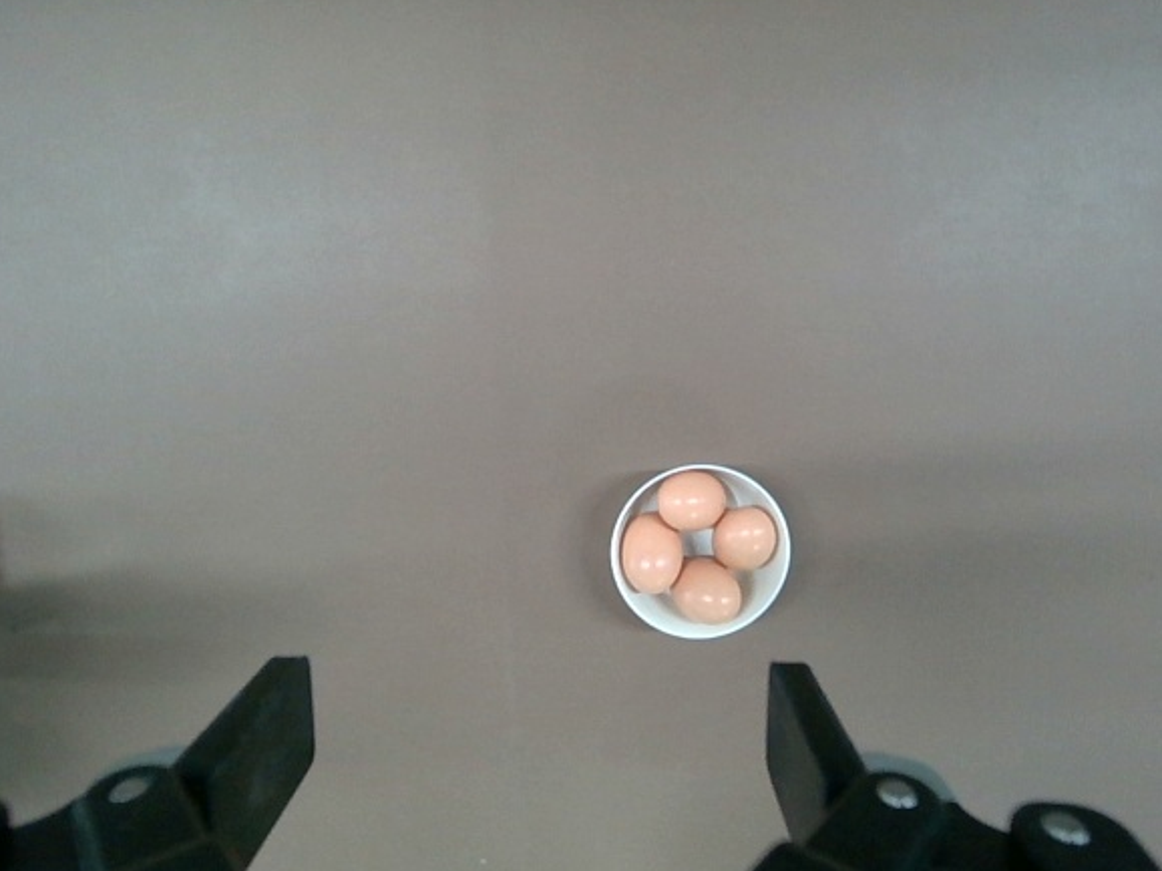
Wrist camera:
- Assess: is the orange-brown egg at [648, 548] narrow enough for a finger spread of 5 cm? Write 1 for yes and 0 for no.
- 1
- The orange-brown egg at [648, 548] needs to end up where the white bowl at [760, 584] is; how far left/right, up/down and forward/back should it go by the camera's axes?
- 7.8 cm right, 2.8 cm down, 1.6 cm forward
